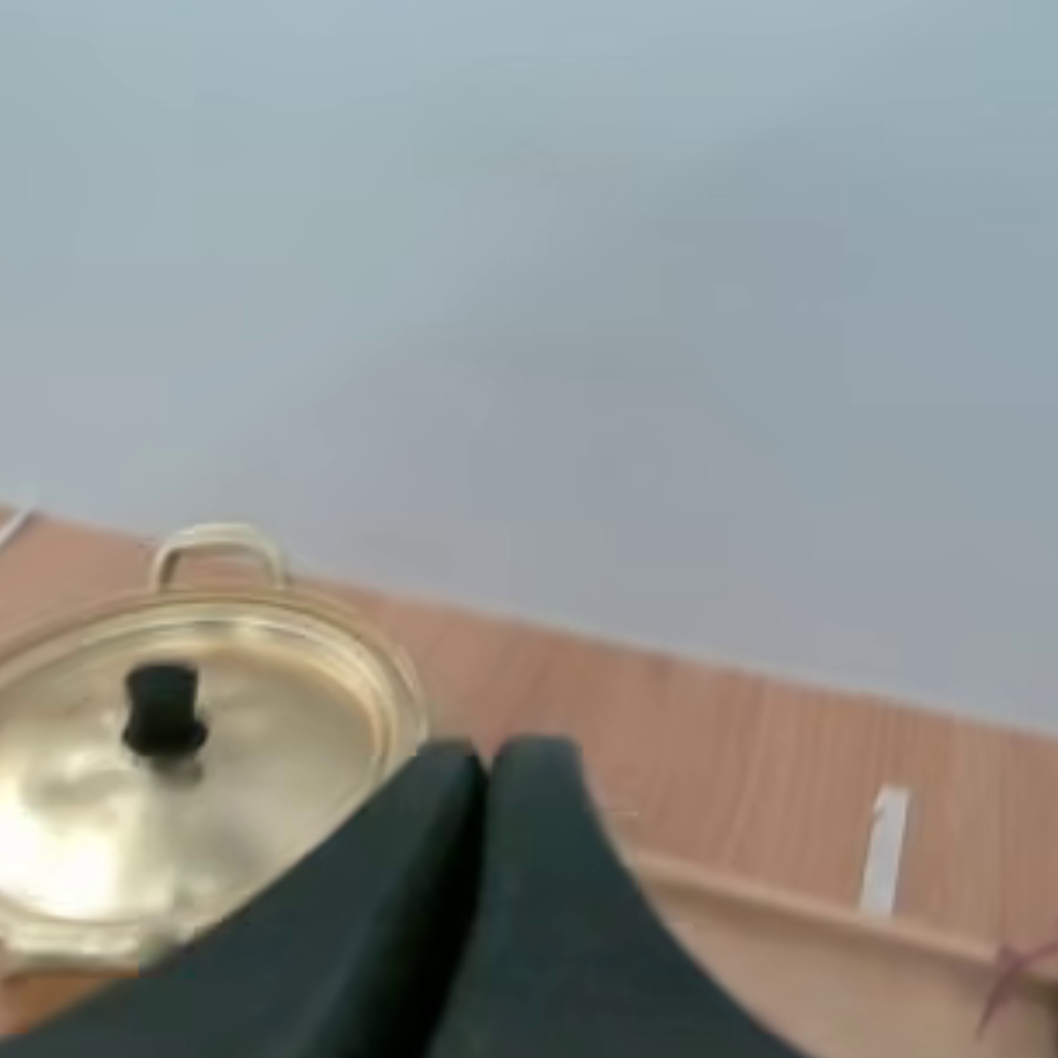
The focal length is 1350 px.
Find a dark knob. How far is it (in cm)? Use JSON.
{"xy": [164, 726], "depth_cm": 42.6}
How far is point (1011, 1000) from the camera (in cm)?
44.6
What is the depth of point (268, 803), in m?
0.421
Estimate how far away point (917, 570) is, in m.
0.570
